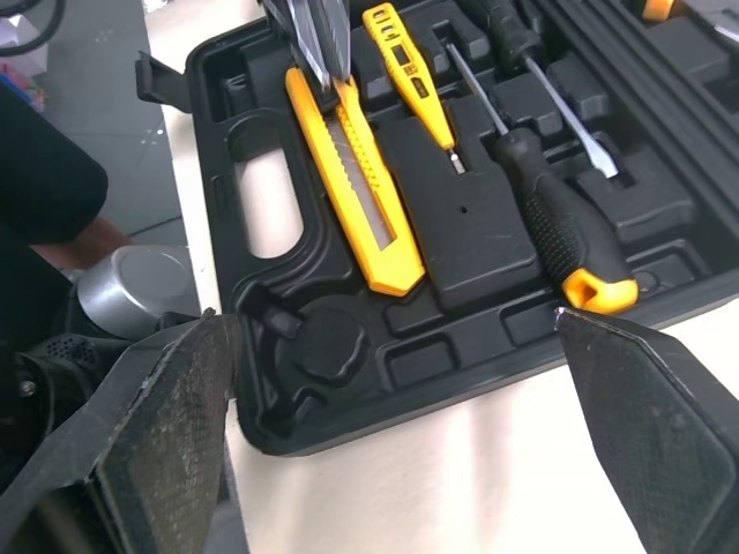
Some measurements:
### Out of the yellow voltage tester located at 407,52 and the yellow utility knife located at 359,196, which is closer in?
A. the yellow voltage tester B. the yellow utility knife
B. the yellow utility knife

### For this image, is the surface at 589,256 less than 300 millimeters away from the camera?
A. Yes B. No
A. Yes

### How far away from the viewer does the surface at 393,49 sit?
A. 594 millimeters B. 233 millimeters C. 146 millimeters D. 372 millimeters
B. 233 millimeters

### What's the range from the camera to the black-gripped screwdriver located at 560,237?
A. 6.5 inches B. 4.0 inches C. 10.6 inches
A. 6.5 inches

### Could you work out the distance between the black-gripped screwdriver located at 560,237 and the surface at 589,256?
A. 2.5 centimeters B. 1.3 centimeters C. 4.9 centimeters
B. 1.3 centimeters

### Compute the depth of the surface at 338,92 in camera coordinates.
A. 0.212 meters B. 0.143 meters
A. 0.212 meters

